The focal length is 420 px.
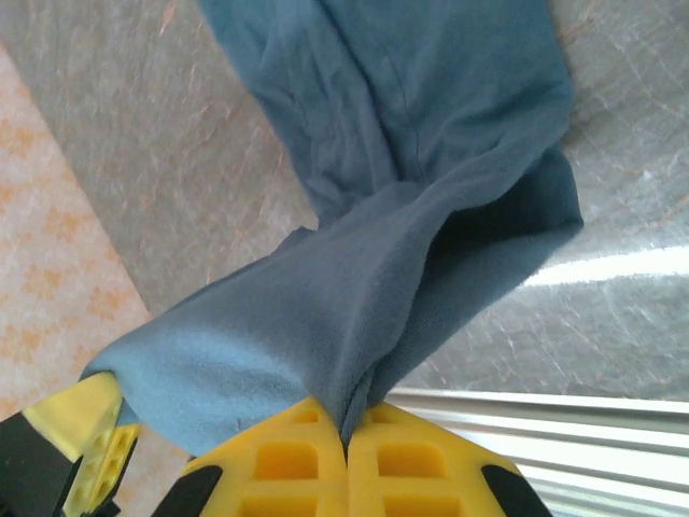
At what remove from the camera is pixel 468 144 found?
9.60 inches

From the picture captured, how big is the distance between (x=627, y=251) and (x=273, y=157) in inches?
10.59

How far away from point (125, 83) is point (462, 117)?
1.276ft

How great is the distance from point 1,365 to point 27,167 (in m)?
0.293

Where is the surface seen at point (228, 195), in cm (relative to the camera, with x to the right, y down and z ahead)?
(-12.1, -6.0, 42.4)

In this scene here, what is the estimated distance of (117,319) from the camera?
68.7cm

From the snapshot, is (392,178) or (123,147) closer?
(392,178)

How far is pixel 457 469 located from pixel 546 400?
0.280m

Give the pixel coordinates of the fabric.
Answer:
[366,291]

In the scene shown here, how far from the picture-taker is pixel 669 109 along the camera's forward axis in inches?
7.71

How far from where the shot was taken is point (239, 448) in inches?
2.65

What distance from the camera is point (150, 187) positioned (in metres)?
0.514

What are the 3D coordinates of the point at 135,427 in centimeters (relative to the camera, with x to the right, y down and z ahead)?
(-11.5, 9.3, 22.5)

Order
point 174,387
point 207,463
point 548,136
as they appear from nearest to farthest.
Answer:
point 207,463 → point 174,387 → point 548,136

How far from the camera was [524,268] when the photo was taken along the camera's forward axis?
0.203 metres

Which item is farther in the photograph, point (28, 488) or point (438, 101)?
point (438, 101)

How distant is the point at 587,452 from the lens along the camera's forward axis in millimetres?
298

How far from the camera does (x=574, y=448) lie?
0.993ft
